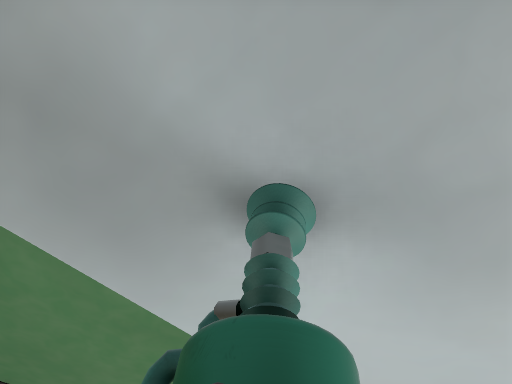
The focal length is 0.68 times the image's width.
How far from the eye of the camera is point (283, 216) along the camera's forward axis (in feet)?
0.358

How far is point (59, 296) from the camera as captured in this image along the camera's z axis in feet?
1.923

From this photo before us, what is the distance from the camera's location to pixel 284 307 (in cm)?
8.7

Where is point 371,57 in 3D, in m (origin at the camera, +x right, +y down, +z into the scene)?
(0.031, -0.036, 0.094)

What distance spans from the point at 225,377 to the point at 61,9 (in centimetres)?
10.9

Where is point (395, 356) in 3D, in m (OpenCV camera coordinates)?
(0.061, 0.071, 0.153)

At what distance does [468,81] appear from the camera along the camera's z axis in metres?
0.092

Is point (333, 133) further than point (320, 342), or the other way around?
point (333, 133)

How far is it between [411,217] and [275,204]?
45 millimetres

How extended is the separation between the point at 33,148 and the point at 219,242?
0.258ft

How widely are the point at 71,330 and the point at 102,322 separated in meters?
0.075

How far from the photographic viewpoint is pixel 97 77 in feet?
0.370

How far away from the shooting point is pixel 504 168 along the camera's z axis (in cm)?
10.2

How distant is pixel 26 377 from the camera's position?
30.81 inches

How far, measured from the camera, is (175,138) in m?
0.119

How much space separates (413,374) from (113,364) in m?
0.718

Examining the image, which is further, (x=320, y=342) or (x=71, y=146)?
(x=71, y=146)

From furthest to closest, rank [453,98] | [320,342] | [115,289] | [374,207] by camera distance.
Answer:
1. [115,289]
2. [374,207]
3. [453,98]
4. [320,342]

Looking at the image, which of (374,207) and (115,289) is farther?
(115,289)

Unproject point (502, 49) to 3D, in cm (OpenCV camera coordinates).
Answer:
(6.1, -3.5, 8.7)

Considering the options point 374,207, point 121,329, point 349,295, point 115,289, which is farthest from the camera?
point 121,329

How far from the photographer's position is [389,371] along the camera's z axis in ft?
0.523

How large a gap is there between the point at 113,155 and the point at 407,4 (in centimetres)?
10.3
